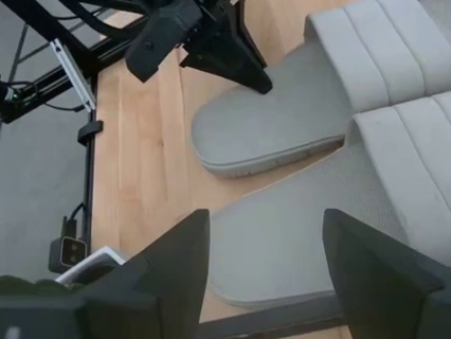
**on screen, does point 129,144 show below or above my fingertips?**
above

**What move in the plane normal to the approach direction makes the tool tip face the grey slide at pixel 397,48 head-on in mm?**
92mm to the right, 47mm up

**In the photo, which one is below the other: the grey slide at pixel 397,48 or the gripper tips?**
the gripper tips

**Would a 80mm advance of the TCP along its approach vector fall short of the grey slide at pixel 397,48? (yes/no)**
yes

